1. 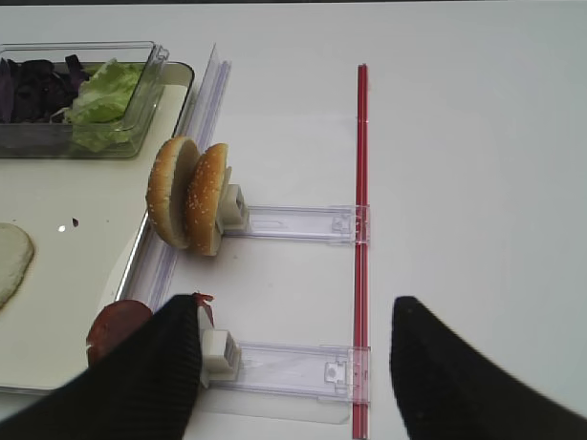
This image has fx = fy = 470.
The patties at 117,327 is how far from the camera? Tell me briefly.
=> Roughly 312 mm.
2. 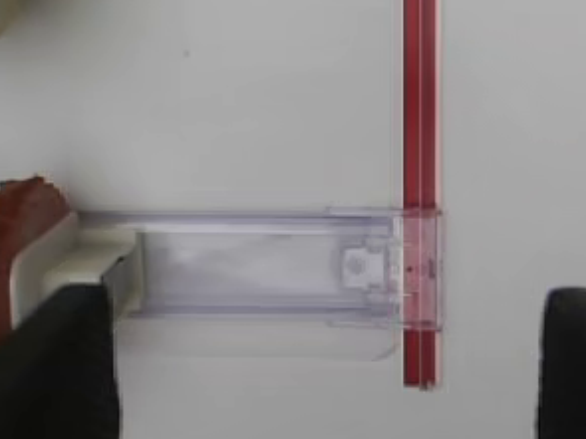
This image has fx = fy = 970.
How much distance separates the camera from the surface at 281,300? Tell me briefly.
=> Maybe 317 mm.
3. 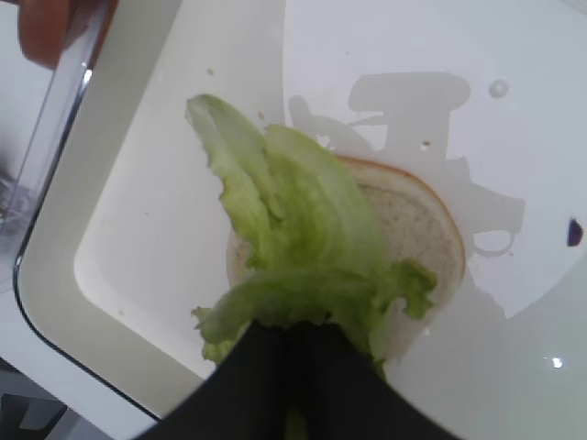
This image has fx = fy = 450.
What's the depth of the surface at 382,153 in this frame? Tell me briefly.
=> About 167 mm from the camera.
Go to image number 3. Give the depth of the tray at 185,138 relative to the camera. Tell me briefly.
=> Roughly 185 mm.
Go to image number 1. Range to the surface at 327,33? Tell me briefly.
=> 584 mm or so.
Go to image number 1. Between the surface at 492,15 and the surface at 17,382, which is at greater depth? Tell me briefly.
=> The surface at 492,15 is farther.
